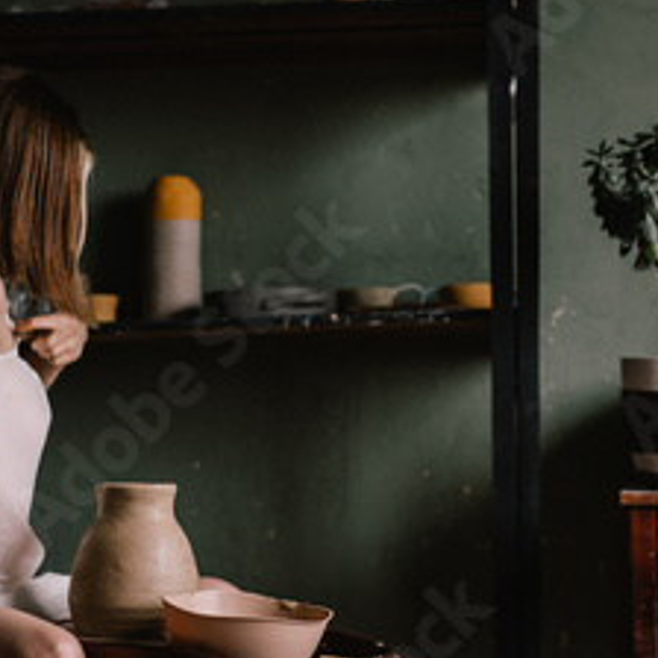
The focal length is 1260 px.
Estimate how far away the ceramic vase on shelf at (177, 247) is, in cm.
276.4
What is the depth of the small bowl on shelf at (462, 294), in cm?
255.9
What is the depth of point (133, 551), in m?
1.750
